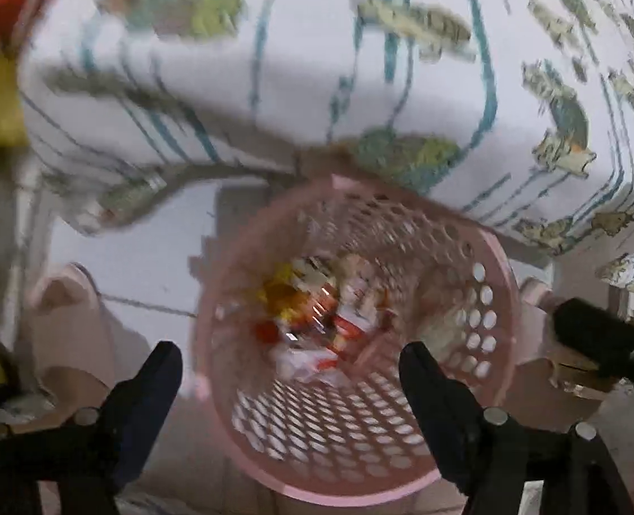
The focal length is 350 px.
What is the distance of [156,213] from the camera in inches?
15.39

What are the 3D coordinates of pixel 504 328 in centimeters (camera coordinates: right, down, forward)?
(15.1, 5.7, 24.4)

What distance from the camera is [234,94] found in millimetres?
110

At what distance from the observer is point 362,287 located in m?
0.40

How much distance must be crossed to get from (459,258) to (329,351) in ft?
0.65

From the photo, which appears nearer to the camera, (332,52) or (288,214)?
(332,52)

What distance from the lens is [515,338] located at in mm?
234

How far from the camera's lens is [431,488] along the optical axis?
0.45 metres

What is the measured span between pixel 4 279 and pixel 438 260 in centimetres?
49.4

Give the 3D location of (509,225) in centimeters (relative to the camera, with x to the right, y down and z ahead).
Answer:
(11.8, -1.9, 18.8)

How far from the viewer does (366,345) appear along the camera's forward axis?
1.342 feet

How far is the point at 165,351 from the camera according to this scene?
0.313ft

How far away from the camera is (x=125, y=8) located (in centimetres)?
8.8

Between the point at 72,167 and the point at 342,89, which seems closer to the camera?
the point at 342,89

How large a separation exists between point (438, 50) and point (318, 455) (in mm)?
292

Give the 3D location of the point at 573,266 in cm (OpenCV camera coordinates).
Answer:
(44.5, 1.6, 47.8)

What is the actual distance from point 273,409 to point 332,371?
11.7 cm

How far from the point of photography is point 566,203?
0.497 feet

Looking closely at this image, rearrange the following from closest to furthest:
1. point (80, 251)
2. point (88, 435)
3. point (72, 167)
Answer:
point (88, 435) → point (72, 167) → point (80, 251)

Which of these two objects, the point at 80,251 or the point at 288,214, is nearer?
the point at 288,214

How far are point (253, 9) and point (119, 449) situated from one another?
13.8 cm

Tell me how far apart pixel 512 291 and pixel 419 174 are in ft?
0.48

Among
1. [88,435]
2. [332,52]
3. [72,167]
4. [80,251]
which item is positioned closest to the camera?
[88,435]
